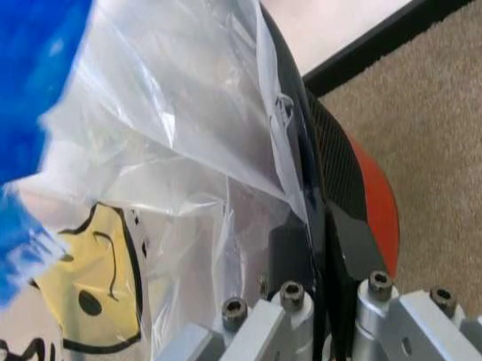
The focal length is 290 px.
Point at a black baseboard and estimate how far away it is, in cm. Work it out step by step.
Location: (414, 18)
Endpoints: (377, 25), (393, 49)
Size in the image = sqrt((393 - 377)^2 + (49 - 25)^2) = 29 px
Real size: about 4.5 cm
Distance from the camera = focal length * real size / size in the image = 290 * 4.5 / 29 = 45.0 cm
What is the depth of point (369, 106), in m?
0.469
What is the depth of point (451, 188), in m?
0.378
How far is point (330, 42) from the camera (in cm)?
44.5
